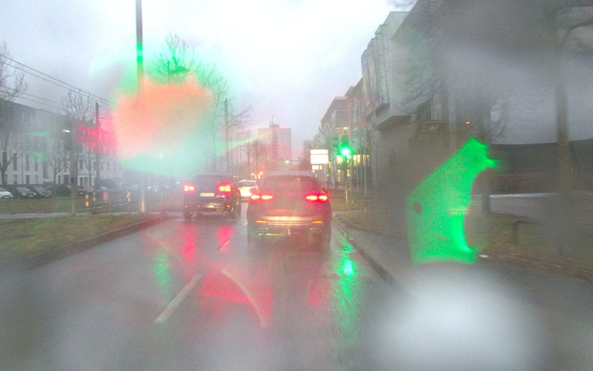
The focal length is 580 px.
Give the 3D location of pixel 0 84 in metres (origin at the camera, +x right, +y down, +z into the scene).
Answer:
(-16.99, -5.52, 33.09)

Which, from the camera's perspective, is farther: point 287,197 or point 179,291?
point 287,197

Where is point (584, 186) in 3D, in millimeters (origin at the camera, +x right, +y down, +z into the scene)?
(22422, 73, 44619)

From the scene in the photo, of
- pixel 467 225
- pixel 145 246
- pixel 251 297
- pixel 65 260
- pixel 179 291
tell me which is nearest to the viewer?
pixel 179 291

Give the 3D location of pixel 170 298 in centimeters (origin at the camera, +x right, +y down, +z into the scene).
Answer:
(-157, 135, 722)

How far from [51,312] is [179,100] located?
28334mm

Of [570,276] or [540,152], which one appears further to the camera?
[540,152]

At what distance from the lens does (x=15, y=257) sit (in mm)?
9640

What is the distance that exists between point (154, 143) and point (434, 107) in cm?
1190

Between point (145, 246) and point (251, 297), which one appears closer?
point (251, 297)

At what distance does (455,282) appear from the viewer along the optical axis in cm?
807

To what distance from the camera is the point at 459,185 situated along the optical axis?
4184cm

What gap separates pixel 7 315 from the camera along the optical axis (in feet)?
21.5

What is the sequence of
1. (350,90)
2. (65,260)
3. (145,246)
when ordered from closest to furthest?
(65,260), (145,246), (350,90)

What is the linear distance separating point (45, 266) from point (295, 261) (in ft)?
15.3

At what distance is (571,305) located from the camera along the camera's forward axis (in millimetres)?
6466

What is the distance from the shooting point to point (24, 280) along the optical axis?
862 centimetres

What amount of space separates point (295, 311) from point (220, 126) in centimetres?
3592

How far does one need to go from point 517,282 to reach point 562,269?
1069 mm

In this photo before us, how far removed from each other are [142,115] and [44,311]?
15422mm

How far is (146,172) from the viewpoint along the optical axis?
21.3m

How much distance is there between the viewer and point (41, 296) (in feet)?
24.6

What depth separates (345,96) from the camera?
66085mm
